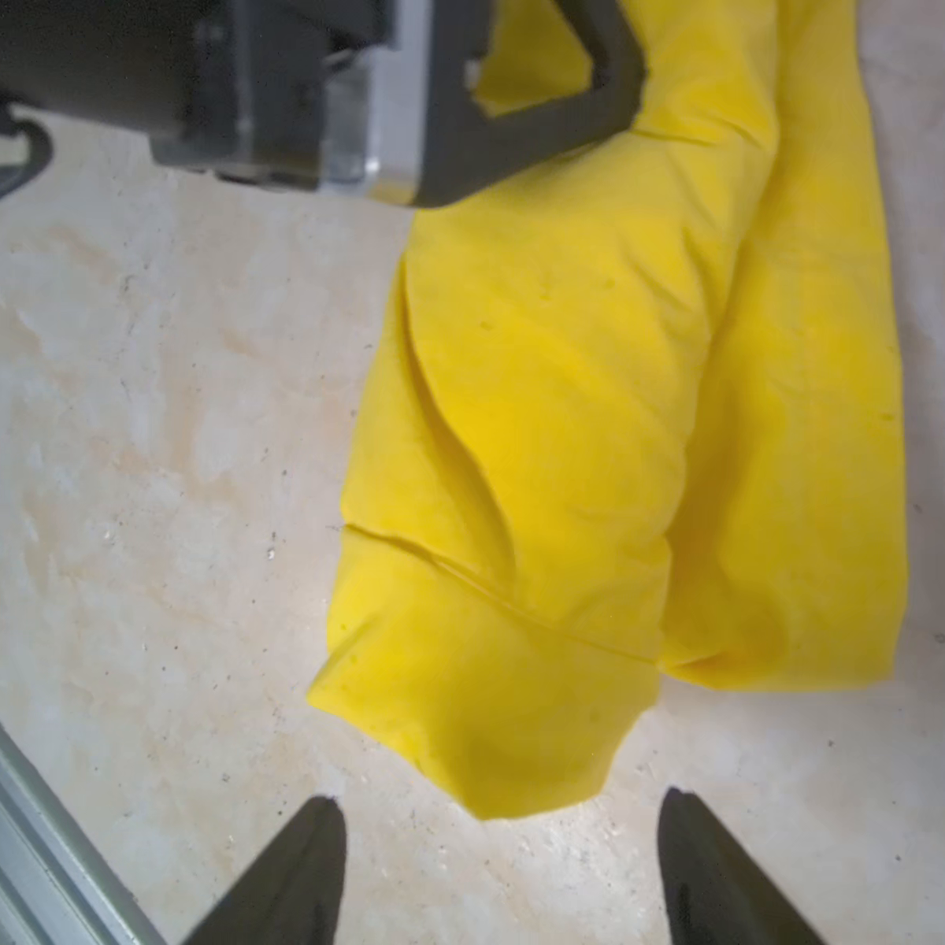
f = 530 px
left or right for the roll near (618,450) right
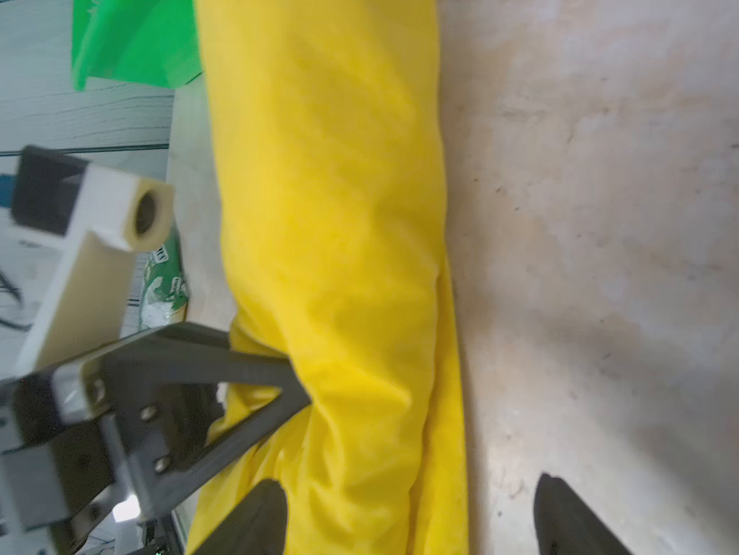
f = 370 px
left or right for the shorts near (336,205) left
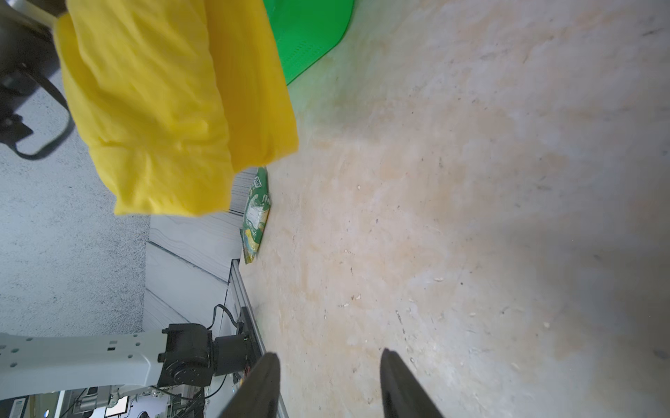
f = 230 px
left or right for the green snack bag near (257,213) left
